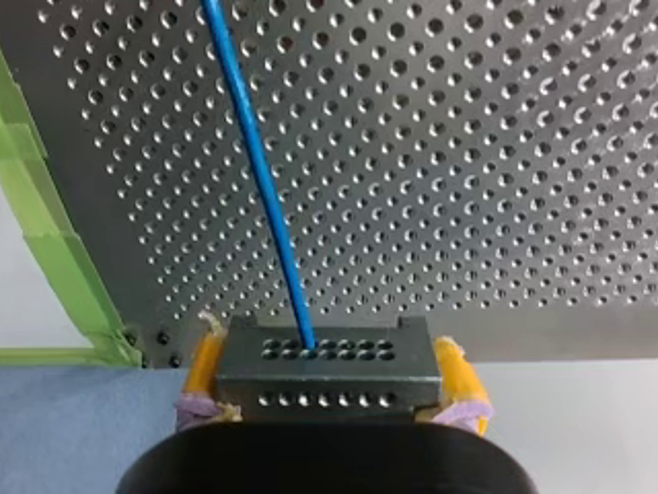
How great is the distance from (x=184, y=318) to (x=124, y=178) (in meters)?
0.14

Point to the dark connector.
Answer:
[325, 392]

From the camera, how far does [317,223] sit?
422 mm

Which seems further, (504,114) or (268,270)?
(268,270)

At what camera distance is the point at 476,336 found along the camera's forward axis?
1.581 ft

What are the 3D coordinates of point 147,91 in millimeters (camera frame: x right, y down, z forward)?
(-107, -92, 368)

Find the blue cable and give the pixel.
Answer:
(264,194)

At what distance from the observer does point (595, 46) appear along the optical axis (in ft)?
1.09

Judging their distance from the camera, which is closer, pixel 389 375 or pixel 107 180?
pixel 389 375

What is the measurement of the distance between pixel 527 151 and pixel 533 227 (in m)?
0.06

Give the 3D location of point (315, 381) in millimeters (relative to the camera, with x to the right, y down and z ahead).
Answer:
(-2, 24, 111)

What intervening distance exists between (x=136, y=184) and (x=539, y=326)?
309 millimetres

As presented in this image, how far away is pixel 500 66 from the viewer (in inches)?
13.38

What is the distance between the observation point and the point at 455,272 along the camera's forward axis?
0.44 meters

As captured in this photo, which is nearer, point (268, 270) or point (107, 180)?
point (107, 180)

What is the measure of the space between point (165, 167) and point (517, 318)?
0.28 meters

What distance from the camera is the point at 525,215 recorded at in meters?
0.40

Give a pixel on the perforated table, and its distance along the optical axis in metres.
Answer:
(519, 155), 0.374 metres

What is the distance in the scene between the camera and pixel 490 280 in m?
0.44

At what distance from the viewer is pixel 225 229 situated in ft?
1.42
